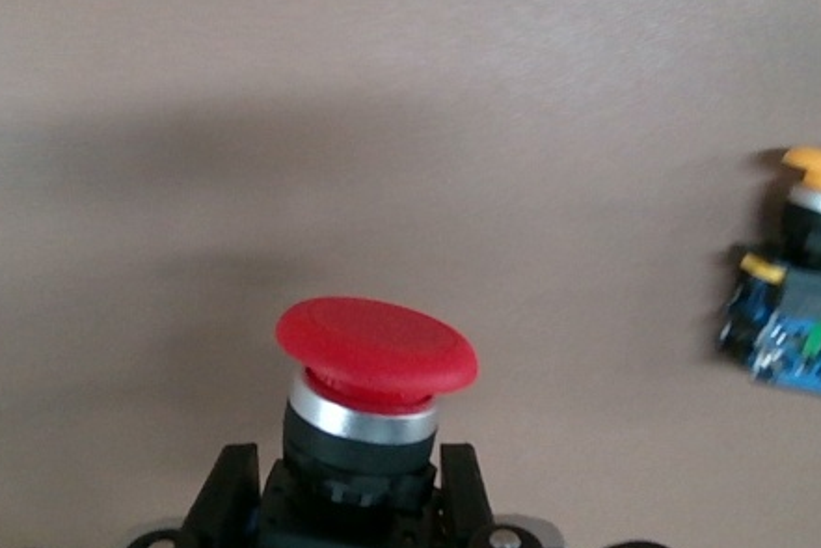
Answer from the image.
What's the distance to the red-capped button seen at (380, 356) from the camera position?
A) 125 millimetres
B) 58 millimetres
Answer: A
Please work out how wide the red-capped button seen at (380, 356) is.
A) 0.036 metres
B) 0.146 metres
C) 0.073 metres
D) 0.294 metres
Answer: A
